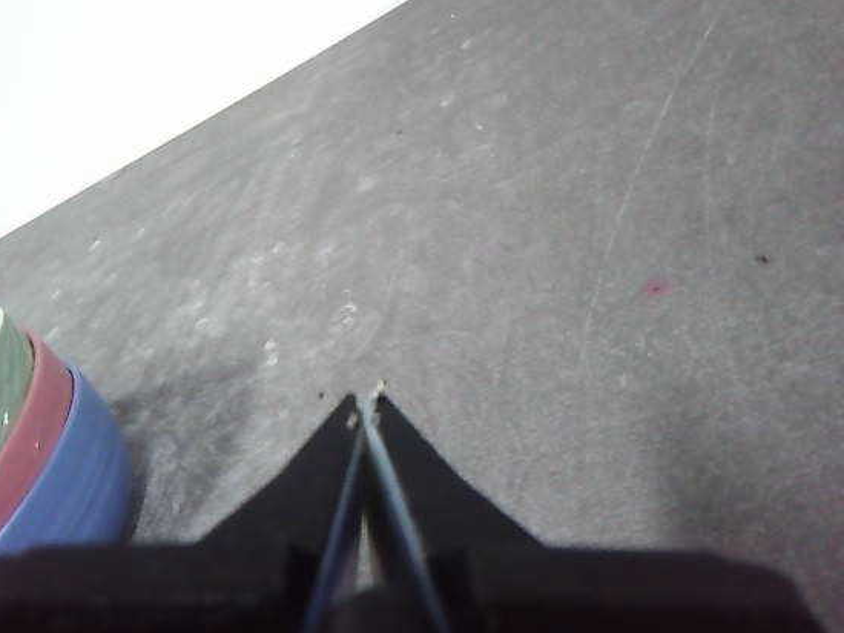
Which way is the blue bowl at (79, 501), left or right of the gripper jaws?
Left.
Up-down offset from the TCP line to the blue bowl, per the wrist camera?
Down by 12.2 cm.
How far ahead of the fingertips is the blue bowl, measured along the gripper's pointing direction?
12.5 cm.
